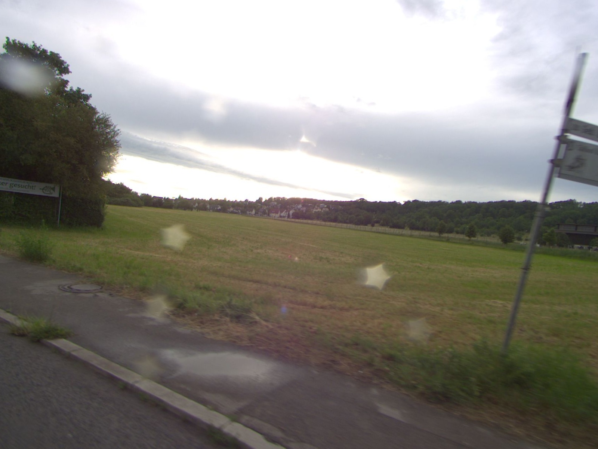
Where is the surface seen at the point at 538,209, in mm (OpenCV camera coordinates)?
(2415, -141, 3791)

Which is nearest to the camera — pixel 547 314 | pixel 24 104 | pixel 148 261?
pixel 547 314

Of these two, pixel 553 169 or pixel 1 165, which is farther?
pixel 1 165

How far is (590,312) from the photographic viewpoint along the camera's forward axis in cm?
1004

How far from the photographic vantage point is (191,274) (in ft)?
29.5

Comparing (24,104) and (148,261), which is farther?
(24,104)

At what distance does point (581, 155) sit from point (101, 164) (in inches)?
879

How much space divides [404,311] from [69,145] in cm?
1898

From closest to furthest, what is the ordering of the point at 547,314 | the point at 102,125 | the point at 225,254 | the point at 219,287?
1. the point at 219,287
2. the point at 547,314
3. the point at 225,254
4. the point at 102,125

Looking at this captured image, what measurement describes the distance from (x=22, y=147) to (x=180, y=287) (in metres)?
16.4

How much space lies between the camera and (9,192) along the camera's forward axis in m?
18.5

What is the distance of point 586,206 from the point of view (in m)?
4.09

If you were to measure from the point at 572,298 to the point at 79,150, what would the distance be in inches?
935

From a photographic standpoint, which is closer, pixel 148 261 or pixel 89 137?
pixel 148 261

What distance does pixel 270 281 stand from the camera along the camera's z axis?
8.95 meters

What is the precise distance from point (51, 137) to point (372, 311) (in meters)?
18.4

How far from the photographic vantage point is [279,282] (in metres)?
8.90

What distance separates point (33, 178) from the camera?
20.3 metres

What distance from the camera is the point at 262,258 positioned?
17.5 meters

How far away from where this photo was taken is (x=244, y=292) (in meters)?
7.55

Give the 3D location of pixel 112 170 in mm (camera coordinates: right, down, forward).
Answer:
(-11977, -3282, 23449)

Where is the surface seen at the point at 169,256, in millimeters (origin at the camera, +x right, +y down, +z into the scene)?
(-4966, 1191, 14027)

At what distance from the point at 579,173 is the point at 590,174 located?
120mm
